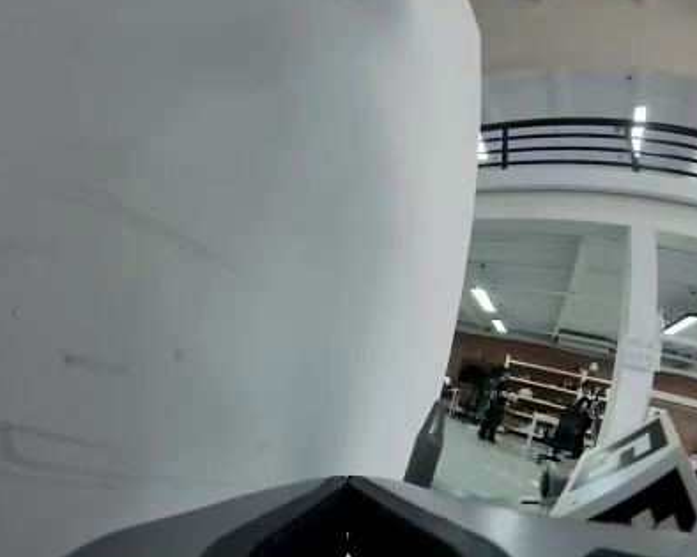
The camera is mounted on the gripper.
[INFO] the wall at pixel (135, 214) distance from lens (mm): 117
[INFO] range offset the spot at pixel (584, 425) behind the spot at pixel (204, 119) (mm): 3291
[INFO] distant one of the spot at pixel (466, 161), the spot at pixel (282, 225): spot at pixel (466, 161)
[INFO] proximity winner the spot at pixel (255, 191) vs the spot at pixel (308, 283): spot at pixel (255, 191)
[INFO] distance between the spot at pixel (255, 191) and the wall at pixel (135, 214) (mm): 74
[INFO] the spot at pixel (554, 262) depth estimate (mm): 2916
